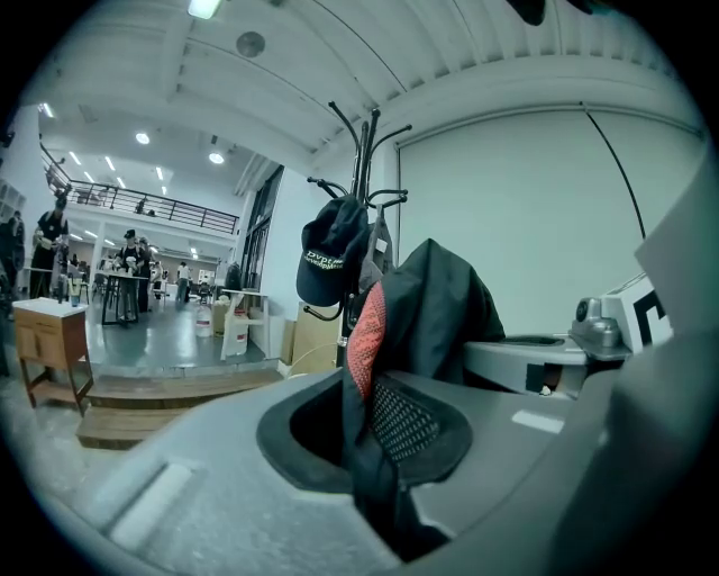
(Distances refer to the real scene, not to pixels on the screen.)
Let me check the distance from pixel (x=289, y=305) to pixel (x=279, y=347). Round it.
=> 0.5 m.
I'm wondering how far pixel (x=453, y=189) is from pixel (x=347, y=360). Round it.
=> 1.4 m.
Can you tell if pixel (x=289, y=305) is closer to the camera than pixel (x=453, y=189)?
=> No.
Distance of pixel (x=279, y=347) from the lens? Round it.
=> 1.8 m.
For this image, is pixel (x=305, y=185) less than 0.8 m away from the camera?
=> No.
